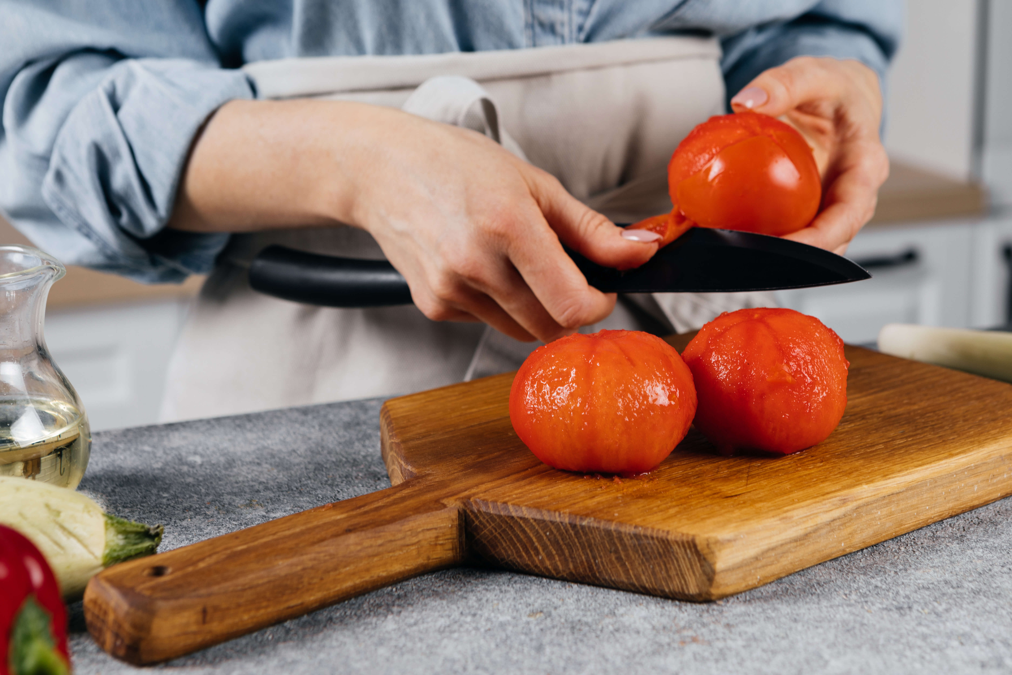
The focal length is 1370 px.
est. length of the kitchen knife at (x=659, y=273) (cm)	26.1
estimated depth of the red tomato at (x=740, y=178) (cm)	57.6
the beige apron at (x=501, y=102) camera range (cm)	71.8
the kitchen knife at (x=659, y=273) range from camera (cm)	59.0
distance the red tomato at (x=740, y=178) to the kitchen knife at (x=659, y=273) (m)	0.053
